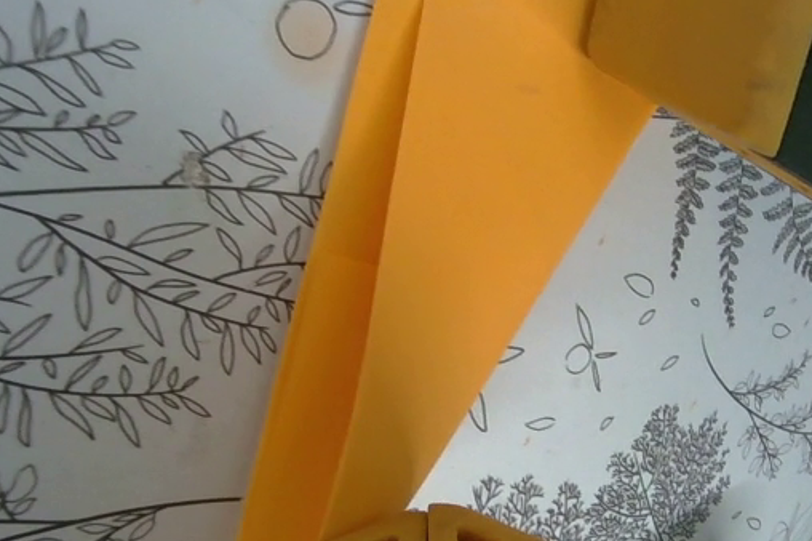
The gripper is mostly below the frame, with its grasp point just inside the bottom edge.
The creased orange paper sheet at pixel column 488, row 135 is located 6.3 centimeters from the end effector's fingertips.
